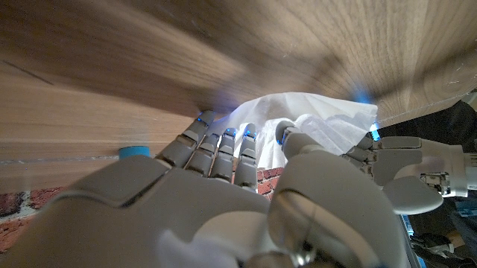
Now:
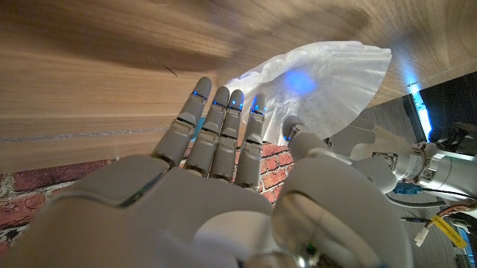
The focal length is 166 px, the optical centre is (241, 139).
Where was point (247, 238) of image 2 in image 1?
moved
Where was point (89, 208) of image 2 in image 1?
on the gripper
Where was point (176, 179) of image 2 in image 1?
on the gripper
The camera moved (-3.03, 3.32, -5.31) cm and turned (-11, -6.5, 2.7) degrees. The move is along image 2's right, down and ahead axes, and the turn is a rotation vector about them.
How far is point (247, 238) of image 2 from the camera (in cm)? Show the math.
Same point in image 1: it moved, so can't triangulate
Depth by eye ≈ 5.6 cm
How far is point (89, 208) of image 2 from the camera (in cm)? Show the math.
Same point in image 1: it moves with the camera, so can't triangulate
Depth by eye ≈ 5.0 cm
